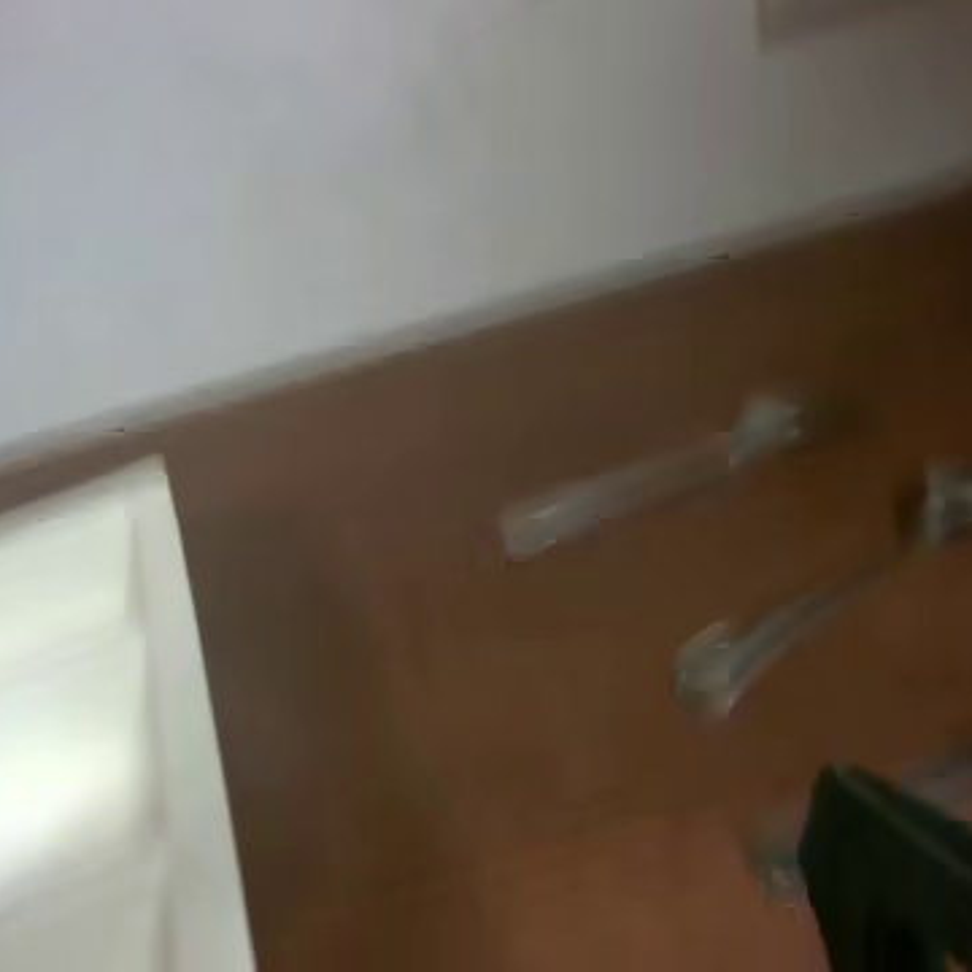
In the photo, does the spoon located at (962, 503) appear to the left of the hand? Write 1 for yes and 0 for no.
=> 0
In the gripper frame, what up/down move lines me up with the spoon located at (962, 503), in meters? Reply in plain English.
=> The up/down offset of the spoon located at (962, 503) from the tool axis, in the gripper's own frame, is 0.081 m down.
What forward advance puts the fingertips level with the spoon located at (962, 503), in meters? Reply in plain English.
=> Along the tool axis, the spoon located at (962, 503) sits beyond the tool tip by 0.244 m.
